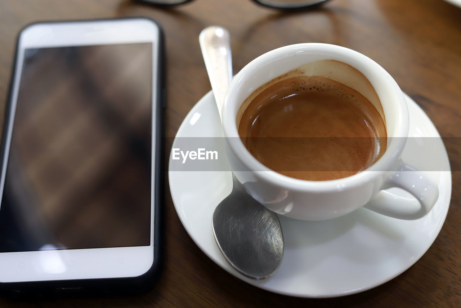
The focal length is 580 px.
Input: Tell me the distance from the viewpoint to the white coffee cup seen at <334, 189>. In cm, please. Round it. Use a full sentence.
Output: The estimated depth of the white coffee cup seen at <334, 189> from the camera is 23 centimetres.
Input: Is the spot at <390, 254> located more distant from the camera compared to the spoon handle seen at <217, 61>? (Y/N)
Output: N
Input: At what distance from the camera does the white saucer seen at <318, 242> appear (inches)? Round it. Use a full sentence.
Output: The white saucer seen at <318, 242> has a depth from the camera of 10 inches.
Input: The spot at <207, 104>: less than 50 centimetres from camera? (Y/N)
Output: Y
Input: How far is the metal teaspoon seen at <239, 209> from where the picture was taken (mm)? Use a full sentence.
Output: The z-distance from the camera to the metal teaspoon seen at <239, 209> is 267 millimetres.
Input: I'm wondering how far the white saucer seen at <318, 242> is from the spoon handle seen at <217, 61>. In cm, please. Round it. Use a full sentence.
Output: Measured in 3D, the distance from the spoon handle seen at <217, 61> to the white saucer seen at <318, 242> is 11 centimetres.
